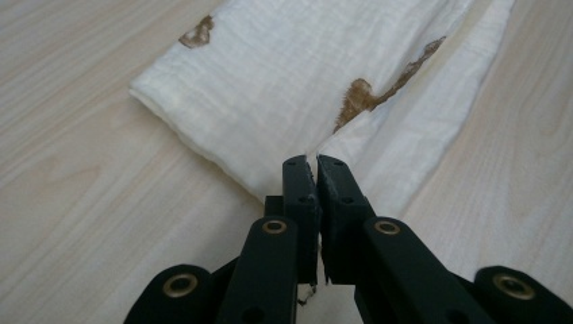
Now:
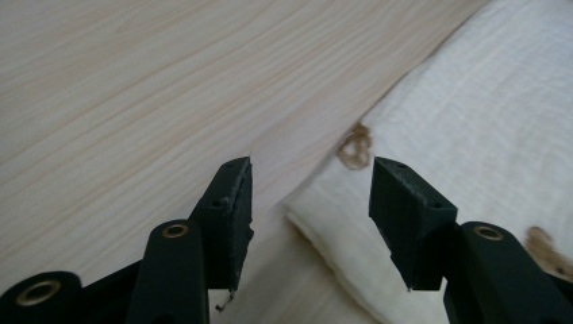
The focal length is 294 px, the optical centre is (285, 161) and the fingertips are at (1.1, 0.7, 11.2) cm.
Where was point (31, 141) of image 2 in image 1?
out of view
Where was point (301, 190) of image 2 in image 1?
[142, 70]
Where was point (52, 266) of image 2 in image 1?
out of view
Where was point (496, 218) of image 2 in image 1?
[326, 76]
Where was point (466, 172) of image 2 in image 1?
[304, 44]
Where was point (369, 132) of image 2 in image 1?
[211, 18]
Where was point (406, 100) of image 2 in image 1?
out of view
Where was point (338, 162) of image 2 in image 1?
[179, 45]
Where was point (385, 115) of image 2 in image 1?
[229, 4]
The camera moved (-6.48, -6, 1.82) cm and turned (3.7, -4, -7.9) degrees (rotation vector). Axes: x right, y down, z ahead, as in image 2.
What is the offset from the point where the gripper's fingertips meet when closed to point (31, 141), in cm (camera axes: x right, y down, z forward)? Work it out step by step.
Match in image 1: out of view, so can't triangulate
Depth ≈ 15.5 cm
Right of the camera = (x − centre x) × depth ÷ focal length = (31 − 285) × 15.5 ÷ 294 = -13.4 cm
Down from the camera = (y − centre y) × depth ÷ focal length = (141 − 161) × 15.5 ÷ 294 = -1.1 cm
Offset = (right, down, depth) − fingertips = (-13.4, -1.1, 15.5) − (1.1, 0.7, 11.2) = (-14.5, -1.8, 4.3) cm
If I closed now, would that point be between the fingertips? no
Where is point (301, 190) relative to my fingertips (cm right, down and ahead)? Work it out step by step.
Match in image 1: (142, 70)
Lens distortion: small
Without the rotation = (142, 70) rotated by (-3.7, 4, 7.9) degrees = (181, 76)
Shift in x = 181 − 301 = -120 px
Pixels from centre = 181 − 285 = -104 px
Depth = (focal length × move right − pixels from centre × move ahead) ÷ shift = (294 × (-6.48) − (-104) × 1.82) ÷ (-120) = (-1905.12 − (-189.28)) ÷ (-120) = -1715.84 ÷ (-120) = 14.3 cm
Right of the camera = (x − centre x) × depth ÷ focal length = (301 − 285) × 14.3 ÷ 294 = 0.8 cm
Down from the camera = (y − centre y) × depth ÷ focal length = (190 − 161) × 14.3 ÷ 294 = 1.4 cm
Offset = (right, down, depth) − fingertips = (0.8, 1.4, 14.3) − (1.1, 0.7, 11.2) = (-0.3, 0.7, 3.1) cm
If I closed now, would that point be between the fingertips? no
